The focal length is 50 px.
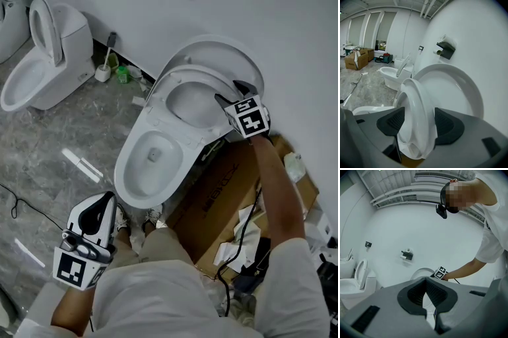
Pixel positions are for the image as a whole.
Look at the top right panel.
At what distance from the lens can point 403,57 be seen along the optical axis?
2.194 m

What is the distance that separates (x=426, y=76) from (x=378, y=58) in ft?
10.023

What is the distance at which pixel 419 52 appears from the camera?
5.084 ft

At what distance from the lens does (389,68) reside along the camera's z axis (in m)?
1.012

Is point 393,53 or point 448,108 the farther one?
point 393,53

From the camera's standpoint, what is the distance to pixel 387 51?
1.789m

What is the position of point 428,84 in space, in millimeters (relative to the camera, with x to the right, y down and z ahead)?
(20, 1, 227)

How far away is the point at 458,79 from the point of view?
0.123m

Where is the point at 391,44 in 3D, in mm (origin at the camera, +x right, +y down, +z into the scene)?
(-1472, -1880, 1648)

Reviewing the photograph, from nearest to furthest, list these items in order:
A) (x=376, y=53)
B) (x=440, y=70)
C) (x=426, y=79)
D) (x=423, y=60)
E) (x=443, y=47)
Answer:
(x=440, y=70) → (x=426, y=79) → (x=443, y=47) → (x=423, y=60) → (x=376, y=53)

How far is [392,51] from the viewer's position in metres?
1.862

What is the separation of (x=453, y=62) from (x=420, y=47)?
1306 mm

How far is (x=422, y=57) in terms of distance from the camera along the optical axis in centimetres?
107.1

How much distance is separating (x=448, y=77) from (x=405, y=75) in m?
0.822

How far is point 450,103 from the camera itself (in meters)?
0.135

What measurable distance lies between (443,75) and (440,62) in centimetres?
34.3

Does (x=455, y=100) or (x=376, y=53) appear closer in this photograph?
(x=455, y=100)
